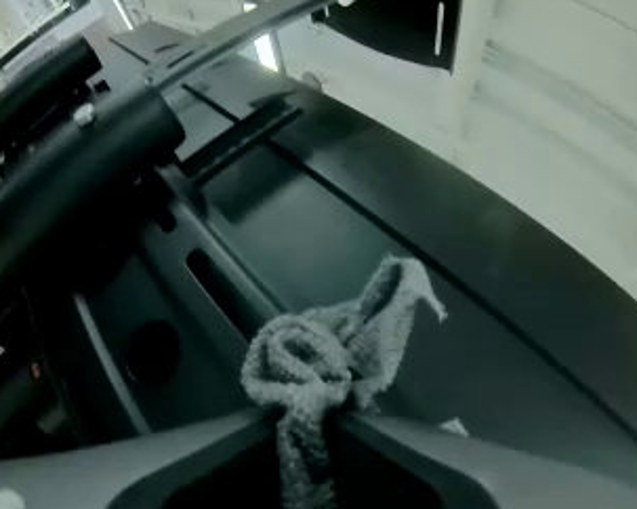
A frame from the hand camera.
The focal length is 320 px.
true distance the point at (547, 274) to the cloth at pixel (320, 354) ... 23.7 centimetres
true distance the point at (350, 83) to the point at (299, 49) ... 53.6 centimetres
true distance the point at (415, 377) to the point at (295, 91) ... 36.5 centimetres
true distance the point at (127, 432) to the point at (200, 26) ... 399.3 centimetres
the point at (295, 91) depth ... 39.1 centimetres
